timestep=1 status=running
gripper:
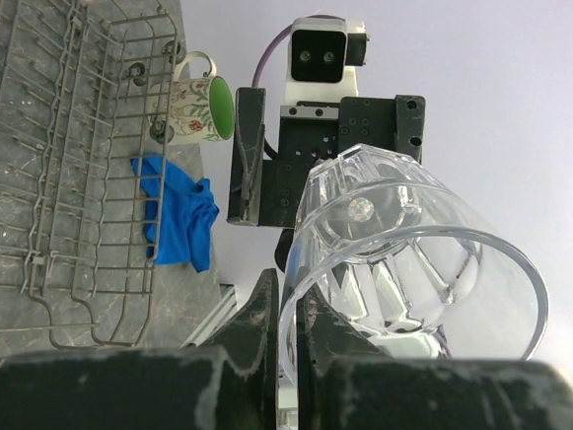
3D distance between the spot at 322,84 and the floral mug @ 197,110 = 0.338m
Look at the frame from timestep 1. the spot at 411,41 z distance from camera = 0.701m
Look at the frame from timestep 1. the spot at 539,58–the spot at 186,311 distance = 0.780m
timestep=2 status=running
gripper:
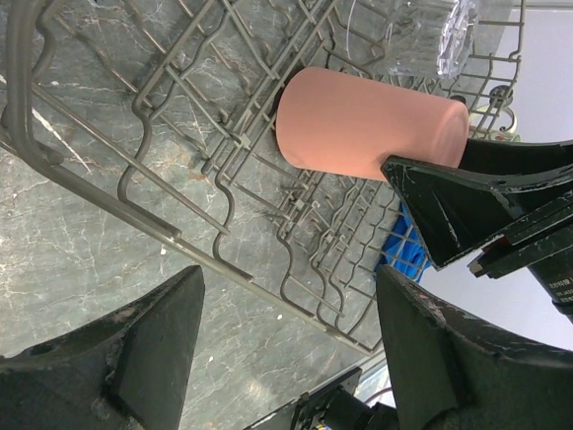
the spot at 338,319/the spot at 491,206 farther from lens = The spot at 338,319
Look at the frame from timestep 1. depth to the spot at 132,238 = 0.527m
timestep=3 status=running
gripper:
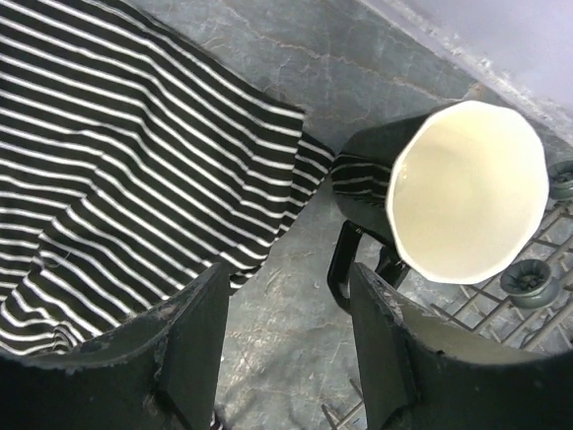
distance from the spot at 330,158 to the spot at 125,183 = 0.131m
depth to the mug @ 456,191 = 0.221m
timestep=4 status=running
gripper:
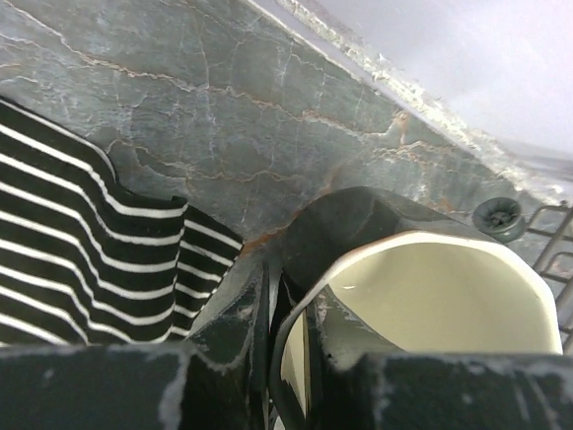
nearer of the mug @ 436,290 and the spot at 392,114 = The mug @ 436,290
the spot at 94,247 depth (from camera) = 0.134m
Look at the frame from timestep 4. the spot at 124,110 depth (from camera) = 0.159m
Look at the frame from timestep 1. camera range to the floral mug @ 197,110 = 0.594m
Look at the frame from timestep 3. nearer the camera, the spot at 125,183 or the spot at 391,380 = The spot at 391,380
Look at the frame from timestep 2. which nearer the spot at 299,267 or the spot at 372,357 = The spot at 299,267
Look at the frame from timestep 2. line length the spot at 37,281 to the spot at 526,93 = 0.834m
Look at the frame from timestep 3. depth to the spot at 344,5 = 0.255m
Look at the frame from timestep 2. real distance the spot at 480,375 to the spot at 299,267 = 0.368m
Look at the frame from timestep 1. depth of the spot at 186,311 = 0.722m
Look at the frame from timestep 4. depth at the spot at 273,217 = 0.200m
